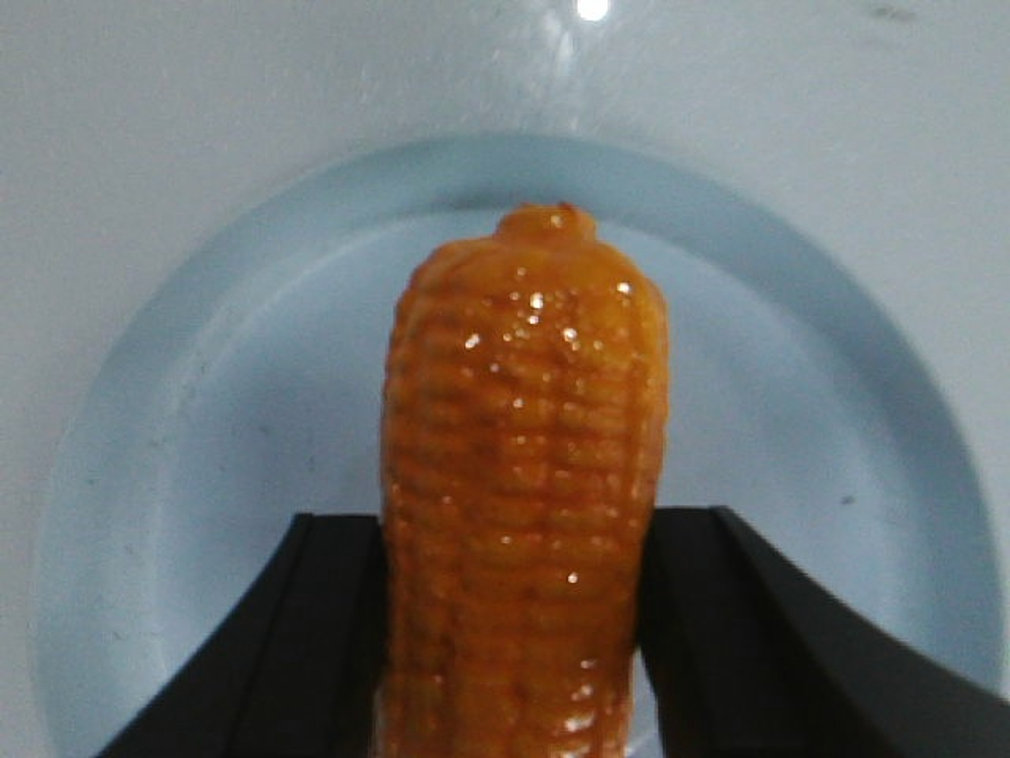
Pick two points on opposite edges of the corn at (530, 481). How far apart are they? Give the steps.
True size: about 3.8 cm
Edges: (384, 479), (656, 484)
Apparent size = sqrt((656 - 384)^2 + (484 - 479)^2) = 272 px
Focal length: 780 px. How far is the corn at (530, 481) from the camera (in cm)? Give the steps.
Distance = focal length * true size / apparent size = 780 * 3.8 / 272 = 10.9 cm
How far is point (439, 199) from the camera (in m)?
0.172
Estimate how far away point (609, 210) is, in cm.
17.2
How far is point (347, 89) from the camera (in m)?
0.176
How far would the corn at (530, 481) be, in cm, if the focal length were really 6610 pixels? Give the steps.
Distance = focal length * true size / apparent size = 6610 * 3.8 / 272 = 92.3 cm
